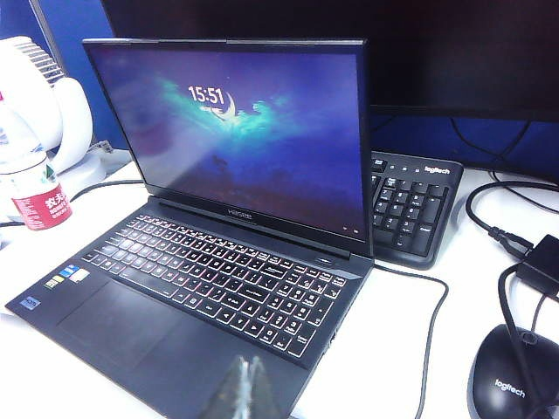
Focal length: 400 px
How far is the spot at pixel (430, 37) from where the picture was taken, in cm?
41.5

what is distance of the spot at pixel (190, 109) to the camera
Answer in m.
0.448

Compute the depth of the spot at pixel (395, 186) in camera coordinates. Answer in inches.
19.9

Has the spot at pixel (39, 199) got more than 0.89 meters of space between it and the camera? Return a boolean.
False

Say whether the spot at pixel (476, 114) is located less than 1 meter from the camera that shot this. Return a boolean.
True

